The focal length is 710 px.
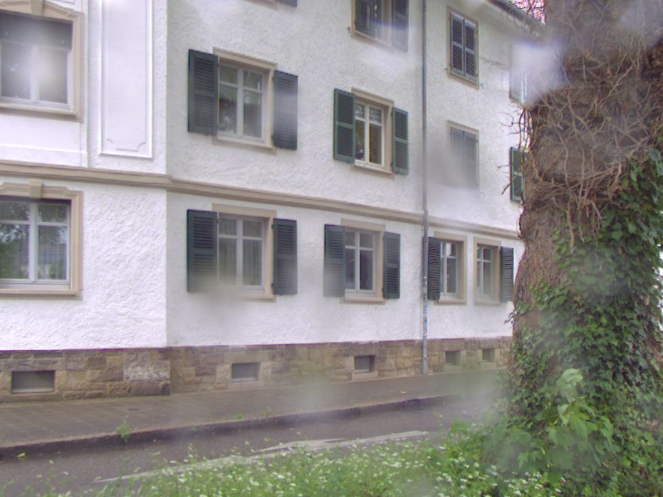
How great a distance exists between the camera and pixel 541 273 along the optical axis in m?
5.02

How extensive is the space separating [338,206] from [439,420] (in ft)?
20.4

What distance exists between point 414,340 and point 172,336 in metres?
6.73

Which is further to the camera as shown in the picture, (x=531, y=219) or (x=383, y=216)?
(x=383, y=216)

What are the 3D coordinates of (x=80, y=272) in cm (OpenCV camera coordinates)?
(-433, 40, 1199)

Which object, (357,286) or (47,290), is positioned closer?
(47,290)

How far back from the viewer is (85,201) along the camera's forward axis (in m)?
12.2

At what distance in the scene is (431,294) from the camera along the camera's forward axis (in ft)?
58.9

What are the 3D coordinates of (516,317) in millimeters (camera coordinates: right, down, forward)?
(1333, 486, 5143)

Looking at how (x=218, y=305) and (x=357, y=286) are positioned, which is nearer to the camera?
(x=218, y=305)

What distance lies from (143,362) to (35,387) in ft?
6.03

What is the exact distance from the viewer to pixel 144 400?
39.0 feet

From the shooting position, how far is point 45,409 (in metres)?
10.6

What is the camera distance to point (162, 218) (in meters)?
12.7

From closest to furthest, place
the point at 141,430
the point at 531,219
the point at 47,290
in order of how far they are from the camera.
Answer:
the point at 531,219, the point at 141,430, the point at 47,290

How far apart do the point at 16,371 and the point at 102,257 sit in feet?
7.70

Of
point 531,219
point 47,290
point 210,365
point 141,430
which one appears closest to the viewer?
point 531,219

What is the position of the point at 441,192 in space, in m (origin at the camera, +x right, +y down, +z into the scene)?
(2.82, -1.36, 18.61)

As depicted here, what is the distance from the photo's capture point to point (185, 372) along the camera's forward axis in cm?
1299

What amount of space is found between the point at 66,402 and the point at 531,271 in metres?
8.82

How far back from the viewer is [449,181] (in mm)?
18872

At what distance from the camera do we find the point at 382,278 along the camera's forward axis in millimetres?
16787

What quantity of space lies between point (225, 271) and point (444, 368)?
22.0 feet
